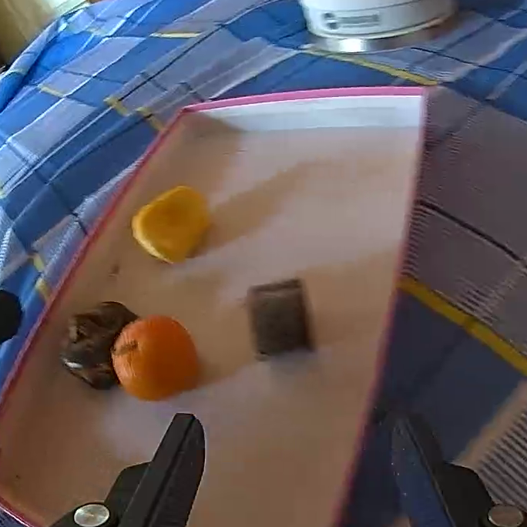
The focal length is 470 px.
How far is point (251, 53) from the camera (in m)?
0.429
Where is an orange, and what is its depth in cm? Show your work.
Location: (155, 359)
Opposite edges: (141, 319), (167, 397)
Size in the image = √((167 − 141)² + (397 − 319)²) = 82 px
True size ≈ 3.7 cm
Distance = focal length × true size / size in the image = 470 × 3.7 / 82 = 21.2 cm
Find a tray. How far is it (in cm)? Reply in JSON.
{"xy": [309, 178], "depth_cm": 28.4}
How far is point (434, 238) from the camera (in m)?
0.236
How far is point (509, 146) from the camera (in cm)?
26.2
